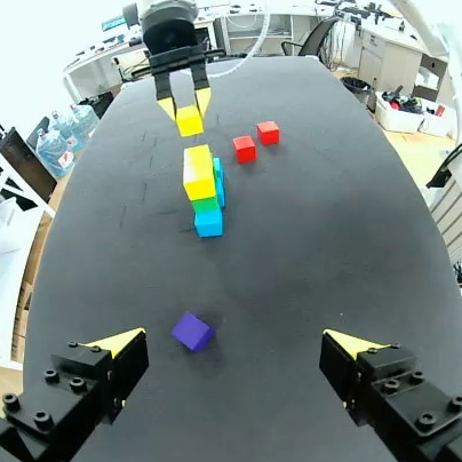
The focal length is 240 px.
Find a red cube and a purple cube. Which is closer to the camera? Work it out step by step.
Red cube: pixel (246, 151), depth ≈ 36.0 cm
Purple cube: pixel (192, 332), depth ≈ 23.5 cm
Depths: 23.5 < 36.0
Answer: purple cube
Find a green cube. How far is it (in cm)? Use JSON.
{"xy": [207, 205], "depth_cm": 28.8}
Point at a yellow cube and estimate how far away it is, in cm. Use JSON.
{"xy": [190, 125], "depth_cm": 28.5}
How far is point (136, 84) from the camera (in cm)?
66.3
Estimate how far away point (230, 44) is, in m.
2.048
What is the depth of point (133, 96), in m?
0.601
